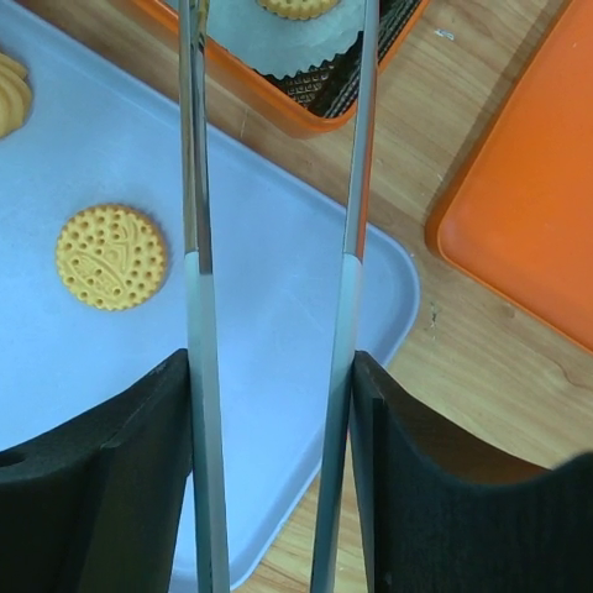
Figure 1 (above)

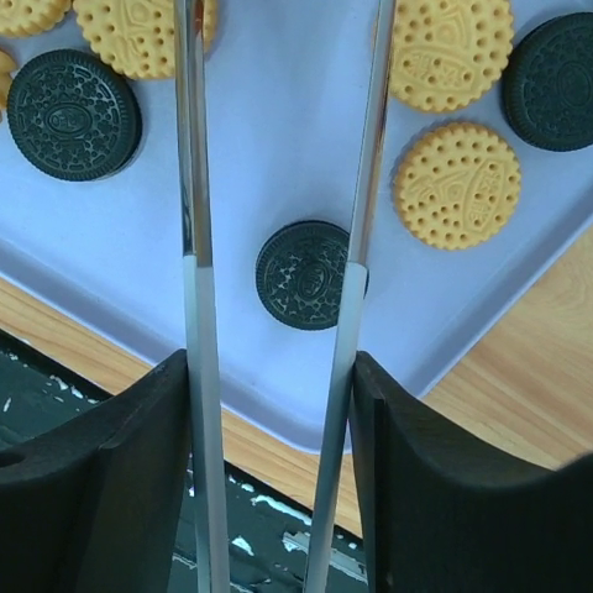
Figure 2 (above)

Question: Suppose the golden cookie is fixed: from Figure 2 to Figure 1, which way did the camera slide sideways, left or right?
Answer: right

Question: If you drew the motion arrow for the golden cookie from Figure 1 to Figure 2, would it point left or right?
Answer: right

